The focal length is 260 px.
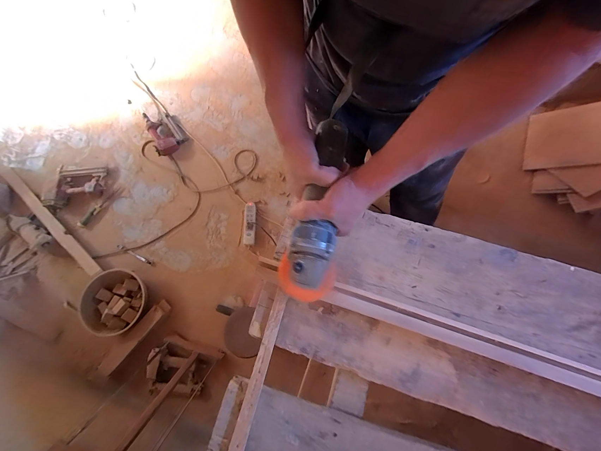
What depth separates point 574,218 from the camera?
4.038 ft

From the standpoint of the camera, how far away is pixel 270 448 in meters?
0.430

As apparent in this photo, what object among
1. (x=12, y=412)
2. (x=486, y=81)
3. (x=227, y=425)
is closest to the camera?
(x=486, y=81)

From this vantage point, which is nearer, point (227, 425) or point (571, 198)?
point (227, 425)

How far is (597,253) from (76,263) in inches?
97.99

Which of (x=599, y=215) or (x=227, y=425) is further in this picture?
(x=599, y=215)

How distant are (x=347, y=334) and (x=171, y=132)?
4.689 ft

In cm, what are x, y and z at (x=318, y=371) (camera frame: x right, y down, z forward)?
(7.3, 58.9, 104.8)

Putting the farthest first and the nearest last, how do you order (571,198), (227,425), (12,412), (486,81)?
(571,198)
(12,412)
(227,425)
(486,81)

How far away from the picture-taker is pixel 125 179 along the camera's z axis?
1.354 meters

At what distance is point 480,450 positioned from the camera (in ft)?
3.192

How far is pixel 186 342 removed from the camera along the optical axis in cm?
107.9

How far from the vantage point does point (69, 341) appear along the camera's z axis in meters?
1.146

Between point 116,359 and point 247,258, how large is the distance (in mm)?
644

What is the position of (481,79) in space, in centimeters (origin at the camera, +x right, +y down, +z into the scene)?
(18.8, -15.2, 27.1)

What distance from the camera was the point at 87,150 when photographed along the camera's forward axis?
1.375 meters

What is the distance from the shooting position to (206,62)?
1569 millimetres

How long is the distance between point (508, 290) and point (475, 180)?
1.022m

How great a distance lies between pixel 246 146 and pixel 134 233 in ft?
2.338

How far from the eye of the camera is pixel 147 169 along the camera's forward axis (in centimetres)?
136.3

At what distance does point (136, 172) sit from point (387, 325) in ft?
4.683

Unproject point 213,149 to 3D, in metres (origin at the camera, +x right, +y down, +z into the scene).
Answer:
(-0.464, -0.404, 1.388)
